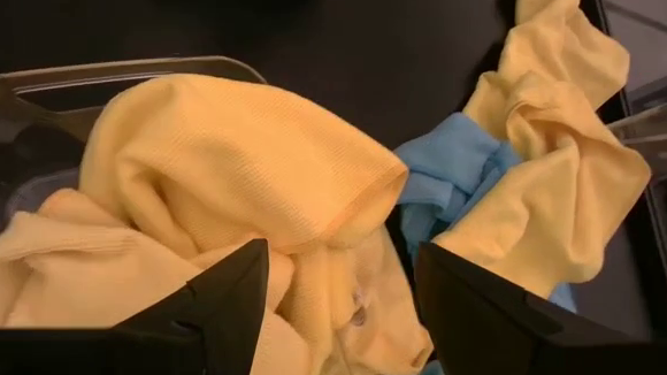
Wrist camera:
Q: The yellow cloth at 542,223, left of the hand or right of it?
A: right
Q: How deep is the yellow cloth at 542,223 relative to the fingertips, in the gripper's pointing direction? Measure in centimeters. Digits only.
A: 20.5
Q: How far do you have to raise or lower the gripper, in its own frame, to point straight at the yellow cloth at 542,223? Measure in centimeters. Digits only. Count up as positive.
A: -9.0
